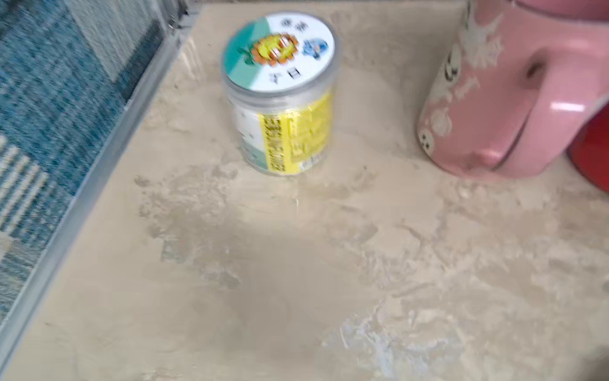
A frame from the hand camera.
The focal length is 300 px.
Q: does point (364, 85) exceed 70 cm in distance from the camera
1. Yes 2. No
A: 2
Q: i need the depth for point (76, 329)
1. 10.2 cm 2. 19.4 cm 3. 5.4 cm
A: 2
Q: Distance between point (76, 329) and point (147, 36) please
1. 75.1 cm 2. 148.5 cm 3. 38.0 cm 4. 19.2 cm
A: 3
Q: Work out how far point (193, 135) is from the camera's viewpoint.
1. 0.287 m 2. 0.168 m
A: 1
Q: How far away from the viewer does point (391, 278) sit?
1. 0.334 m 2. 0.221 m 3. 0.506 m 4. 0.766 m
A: 2
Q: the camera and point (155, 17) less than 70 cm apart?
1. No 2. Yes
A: 2
